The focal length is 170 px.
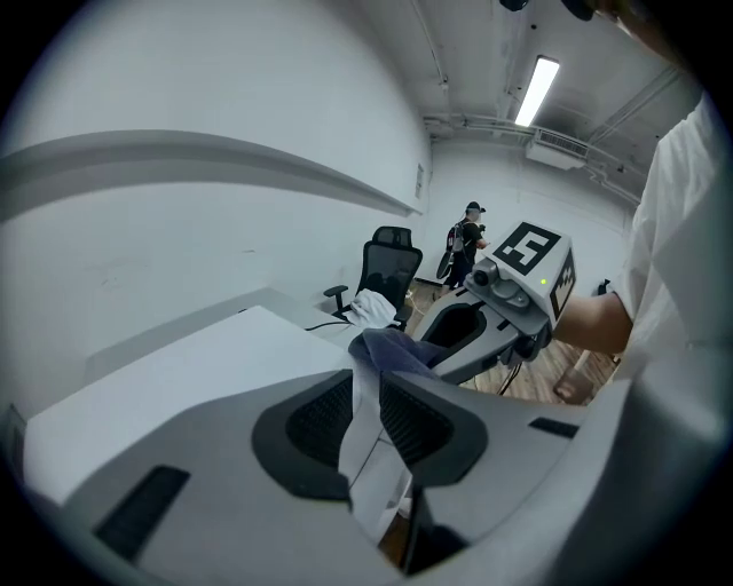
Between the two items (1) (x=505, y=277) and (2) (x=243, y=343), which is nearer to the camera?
(1) (x=505, y=277)

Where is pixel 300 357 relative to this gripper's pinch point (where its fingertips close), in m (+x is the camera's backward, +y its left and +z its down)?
(-0.075, 0.084, 0.024)

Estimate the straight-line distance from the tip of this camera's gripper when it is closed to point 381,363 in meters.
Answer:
0.016

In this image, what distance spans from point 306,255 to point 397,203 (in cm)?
152.6

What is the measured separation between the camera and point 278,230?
0.918 m

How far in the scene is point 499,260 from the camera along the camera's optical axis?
14.4 cm

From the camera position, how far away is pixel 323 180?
108.7 cm

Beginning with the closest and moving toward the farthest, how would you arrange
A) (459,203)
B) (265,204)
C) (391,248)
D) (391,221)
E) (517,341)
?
(517,341) → (265,204) → (391,248) → (391,221) → (459,203)

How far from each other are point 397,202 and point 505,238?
2190mm

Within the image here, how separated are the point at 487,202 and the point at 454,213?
66.1cm

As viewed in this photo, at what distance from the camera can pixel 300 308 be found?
0.768 metres

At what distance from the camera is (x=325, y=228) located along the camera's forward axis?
1.251 meters

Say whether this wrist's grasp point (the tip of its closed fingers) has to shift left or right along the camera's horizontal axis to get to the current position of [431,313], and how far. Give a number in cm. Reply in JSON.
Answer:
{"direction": "right", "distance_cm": 6.7}

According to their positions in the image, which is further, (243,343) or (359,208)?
(359,208)

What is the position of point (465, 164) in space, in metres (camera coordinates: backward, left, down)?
(-2.549, -1.839, -2.350)

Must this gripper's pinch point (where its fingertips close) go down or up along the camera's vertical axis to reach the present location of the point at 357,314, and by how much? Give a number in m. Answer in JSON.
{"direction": "down", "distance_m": 0.130}

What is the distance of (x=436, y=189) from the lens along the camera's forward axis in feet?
9.626

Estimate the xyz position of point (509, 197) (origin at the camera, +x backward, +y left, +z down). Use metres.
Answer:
(-2.386, -2.570, -1.679)

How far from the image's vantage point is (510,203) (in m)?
2.412

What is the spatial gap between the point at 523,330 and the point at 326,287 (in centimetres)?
140.5

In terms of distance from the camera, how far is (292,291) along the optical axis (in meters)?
1.123

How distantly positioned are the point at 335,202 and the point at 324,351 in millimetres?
1310

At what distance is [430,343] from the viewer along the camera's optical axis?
158 mm

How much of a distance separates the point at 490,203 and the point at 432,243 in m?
1.351

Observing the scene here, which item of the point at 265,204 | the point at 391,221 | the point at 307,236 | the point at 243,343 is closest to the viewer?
the point at 243,343

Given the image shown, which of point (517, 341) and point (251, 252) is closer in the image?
point (517, 341)

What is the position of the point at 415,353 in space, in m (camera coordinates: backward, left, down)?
(-0.144, -0.042, 0.055)
